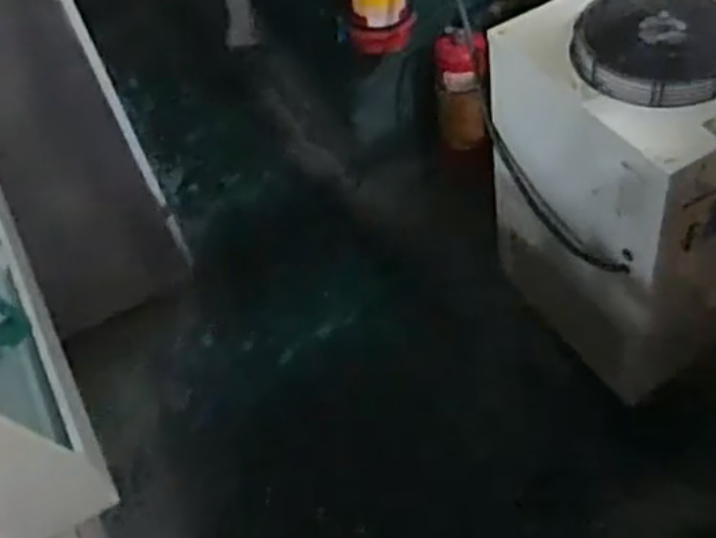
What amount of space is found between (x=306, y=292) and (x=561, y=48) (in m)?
1.048

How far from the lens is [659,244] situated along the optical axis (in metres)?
1.318

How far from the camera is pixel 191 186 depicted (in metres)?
2.377

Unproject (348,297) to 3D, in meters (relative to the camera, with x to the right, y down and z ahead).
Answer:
(-0.014, 0.076, 2.239)

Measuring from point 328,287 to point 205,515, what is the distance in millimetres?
631

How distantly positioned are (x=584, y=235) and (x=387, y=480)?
71.2 cm

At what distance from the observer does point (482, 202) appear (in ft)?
7.084

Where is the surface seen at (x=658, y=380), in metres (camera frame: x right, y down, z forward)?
(0.605, 0.223, 1.641)

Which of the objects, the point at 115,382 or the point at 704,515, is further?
the point at 115,382

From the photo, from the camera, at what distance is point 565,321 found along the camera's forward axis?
1.787 metres

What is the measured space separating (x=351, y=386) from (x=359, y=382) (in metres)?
0.023

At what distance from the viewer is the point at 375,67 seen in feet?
7.020

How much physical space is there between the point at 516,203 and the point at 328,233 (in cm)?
79.5

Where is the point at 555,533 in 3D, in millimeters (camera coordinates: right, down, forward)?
(415, 549, 1724)

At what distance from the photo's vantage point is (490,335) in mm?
2124

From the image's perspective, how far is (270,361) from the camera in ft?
6.971

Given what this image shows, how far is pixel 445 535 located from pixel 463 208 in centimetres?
84.5

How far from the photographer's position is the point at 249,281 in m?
2.220

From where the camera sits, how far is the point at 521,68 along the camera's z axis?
1443 mm
